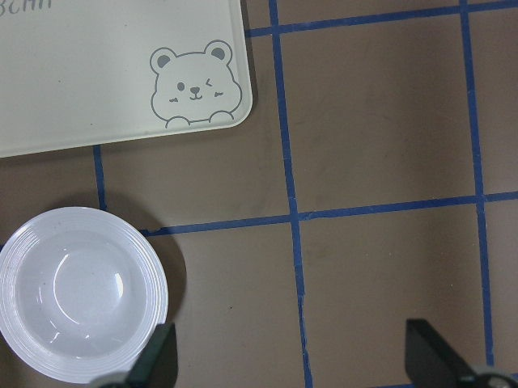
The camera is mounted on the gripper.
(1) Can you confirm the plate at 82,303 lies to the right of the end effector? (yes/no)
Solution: no
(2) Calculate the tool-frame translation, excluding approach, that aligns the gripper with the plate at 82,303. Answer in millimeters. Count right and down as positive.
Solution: [-248, 123]
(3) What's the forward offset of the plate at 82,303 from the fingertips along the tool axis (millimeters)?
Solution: 322
